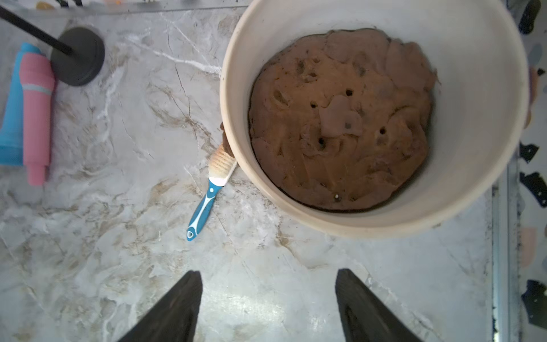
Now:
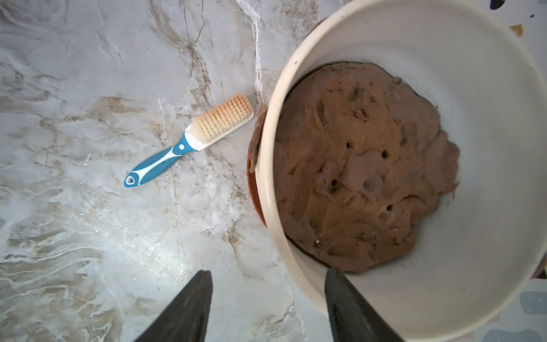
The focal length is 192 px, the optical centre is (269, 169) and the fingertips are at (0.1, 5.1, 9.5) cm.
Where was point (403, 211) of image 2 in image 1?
[397, 126]
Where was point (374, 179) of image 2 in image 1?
[350, 117]
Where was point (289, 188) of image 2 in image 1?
[284, 166]
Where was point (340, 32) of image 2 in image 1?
[250, 39]
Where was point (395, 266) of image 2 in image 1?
[421, 176]
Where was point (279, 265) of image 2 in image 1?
[335, 244]
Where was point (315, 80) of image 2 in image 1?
[262, 79]
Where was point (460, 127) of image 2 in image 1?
[404, 26]
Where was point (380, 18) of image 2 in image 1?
[272, 10]
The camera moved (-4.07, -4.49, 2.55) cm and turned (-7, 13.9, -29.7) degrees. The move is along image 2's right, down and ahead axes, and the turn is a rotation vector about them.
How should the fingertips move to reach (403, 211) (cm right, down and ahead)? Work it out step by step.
Match in image 1: (397, 126)
Lens distortion: small
Corrected for the turn = (397, 126) rotated by (7, -13.9, 29.7) degrees = (350, 160)
Parallax in x = 350 − 403 = -53 px
Pixels from centre = 350 − 269 = 81 px
Depth = (focal length × move right − pixels from centre × move ahead) ÷ parallax = (192 × (-4.07) − 81 × 2.55) ÷ (-53) = (-781.44 − 206.55) ÷ (-53) = -987.99 ÷ (-53) = 18.6 cm
Right of the camera ≈ 13.0 cm
Down from the camera ≈ 3.8 cm
From the fingertips = (right, down, depth) − fingertips = (13.0, 3.8, 18.6) − (0.1, 5.1, 9.5) = (12.9, -1.3, 9.1) cm
Between the fingers? no
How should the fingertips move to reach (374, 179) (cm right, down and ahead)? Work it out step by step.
Match in image 1: (350, 117)
Lens distortion: small
Corrected for the turn = (350, 117) rotated by (7, -13.9, 29.7) degrees = (322, 131)
Parallax in x = 322 − 374 = -52 px
Pixels from centre = 322 − 269 = 53 px
Depth = (focal length × move right − pixels from centre × move ahead) ÷ parallax = (192 × (-4.07) − 53 × 2.55) ÷ (-52) = (-781.44 − 135.15) ÷ (-52) = -916.59 ÷ (-52) = 17.6 cm
Right of the camera = (x − centre x) × depth ÷ focal length = (374 − 269) × 17.6 ÷ 192 = 9.6 cm
Down from the camera = (y − centre y) × depth ÷ focal length = (179 − 169) × 17.6 ÷ 192 = 0.9 cm
From the fingertips = (right, down, depth) − fingertips = (9.6, 0.9, 17.6) − (0.1, 5.1, 9.5) = (9.5, -4.2, 8.1) cm
Between the fingers? no
